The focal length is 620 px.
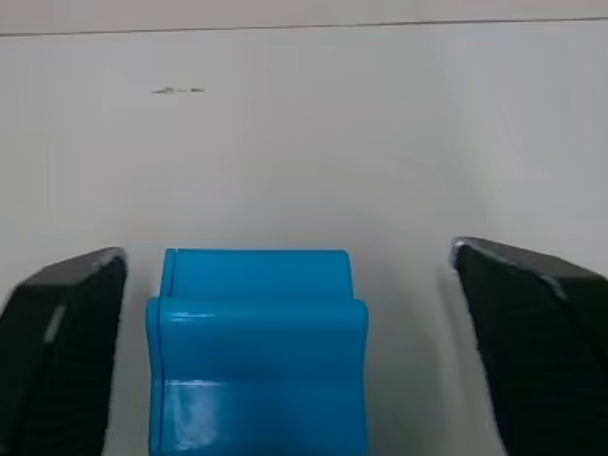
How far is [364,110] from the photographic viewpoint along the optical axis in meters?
0.141

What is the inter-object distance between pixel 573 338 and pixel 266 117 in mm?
84

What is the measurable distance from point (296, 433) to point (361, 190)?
57 mm

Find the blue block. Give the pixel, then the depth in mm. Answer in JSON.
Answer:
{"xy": [258, 357], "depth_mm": 87}

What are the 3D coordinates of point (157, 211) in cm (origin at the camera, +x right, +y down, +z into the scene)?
(-3.0, -0.3, 12.4)

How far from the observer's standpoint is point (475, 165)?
13.4cm

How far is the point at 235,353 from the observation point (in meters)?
0.086

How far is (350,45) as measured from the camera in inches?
6.00

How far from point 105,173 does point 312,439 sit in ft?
0.237

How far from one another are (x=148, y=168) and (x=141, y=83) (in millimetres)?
26

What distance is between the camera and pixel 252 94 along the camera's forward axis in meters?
0.142

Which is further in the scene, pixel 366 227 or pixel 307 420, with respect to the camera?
pixel 366 227

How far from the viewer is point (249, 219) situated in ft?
0.407

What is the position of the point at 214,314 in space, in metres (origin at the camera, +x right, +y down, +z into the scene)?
(-0.012, 0.012, 0.084)

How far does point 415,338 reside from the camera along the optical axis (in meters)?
0.111

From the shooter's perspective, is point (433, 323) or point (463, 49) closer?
point (433, 323)

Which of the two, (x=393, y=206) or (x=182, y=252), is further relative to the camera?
(x=393, y=206)

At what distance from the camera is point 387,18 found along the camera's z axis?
15.8 centimetres
